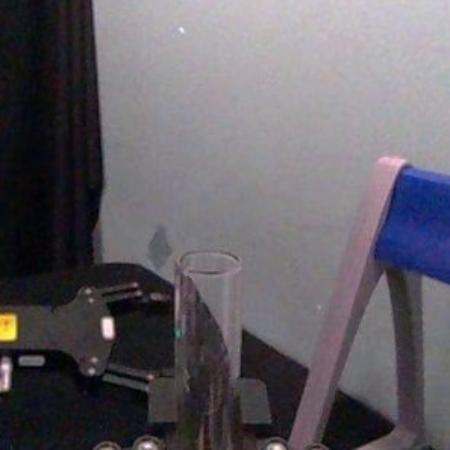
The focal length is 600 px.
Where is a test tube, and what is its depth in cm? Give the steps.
Pixel: (208, 275)
Edges: (175, 382), (237, 382)
Size in pixels = 237 - 175 = 62 px
True size ≈ 1.5 cm
Depth = focal length × true size / size in pixels = 600 × 1.5 / 62 = 14.5 cm
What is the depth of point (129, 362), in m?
0.678
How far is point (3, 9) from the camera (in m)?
0.969
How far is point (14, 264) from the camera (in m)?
1.067
